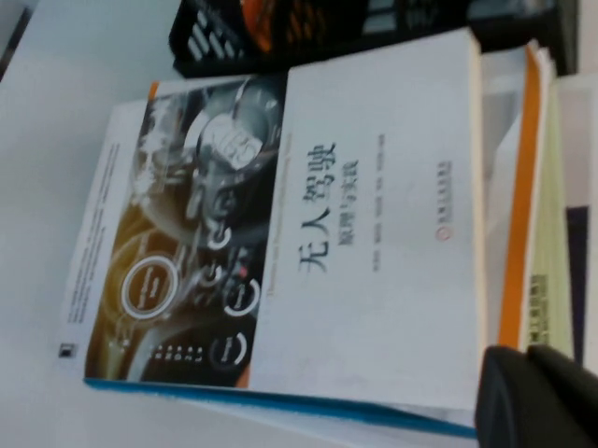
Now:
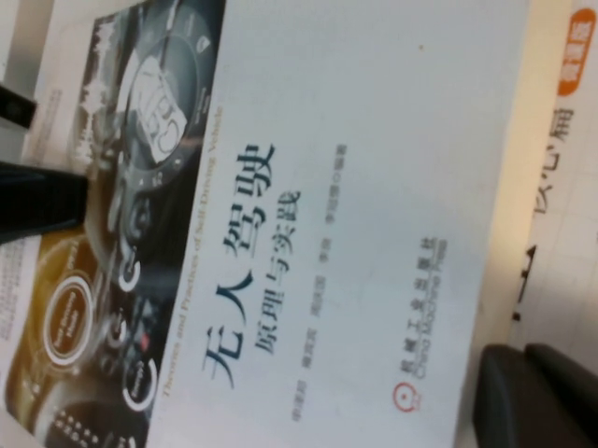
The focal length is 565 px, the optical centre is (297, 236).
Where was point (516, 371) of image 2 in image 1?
on the gripper
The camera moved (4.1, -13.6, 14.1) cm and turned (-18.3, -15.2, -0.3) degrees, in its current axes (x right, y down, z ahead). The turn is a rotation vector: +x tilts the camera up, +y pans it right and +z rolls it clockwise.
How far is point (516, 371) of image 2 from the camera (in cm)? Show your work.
Same point in image 1: it moves with the camera, so can't triangulate
Depth by eye ≈ 10.2 cm
